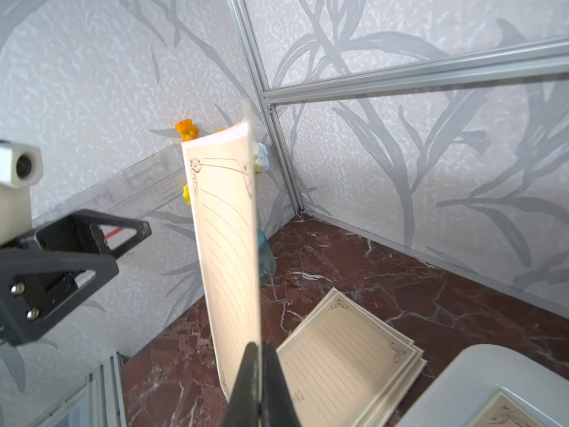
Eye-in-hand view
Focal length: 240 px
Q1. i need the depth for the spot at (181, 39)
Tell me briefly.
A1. About 553 mm from the camera.

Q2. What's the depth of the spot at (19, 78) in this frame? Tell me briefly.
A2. The spot at (19, 78) sits about 395 mm away.

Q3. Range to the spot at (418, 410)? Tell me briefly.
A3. It's 348 mm away.

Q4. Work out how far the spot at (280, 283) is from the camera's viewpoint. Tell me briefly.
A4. The camera is 668 mm from the spot at (280, 283).

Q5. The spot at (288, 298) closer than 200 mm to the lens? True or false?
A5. False.

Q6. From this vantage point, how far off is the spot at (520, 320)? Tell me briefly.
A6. The spot at (520, 320) sits about 464 mm away.

